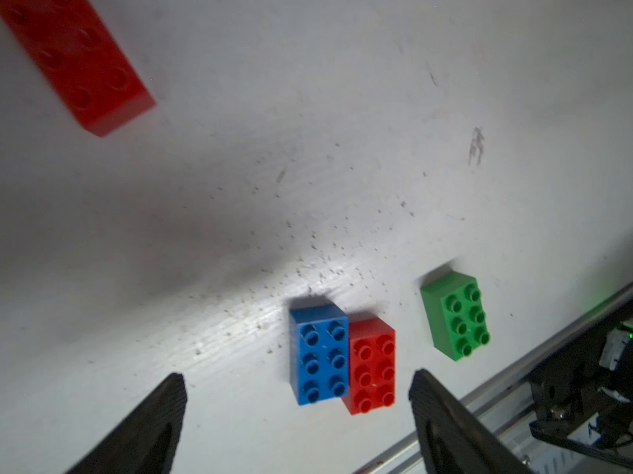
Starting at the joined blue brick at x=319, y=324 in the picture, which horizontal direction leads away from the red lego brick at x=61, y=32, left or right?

right

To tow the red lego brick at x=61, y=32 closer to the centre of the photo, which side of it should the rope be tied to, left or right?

right

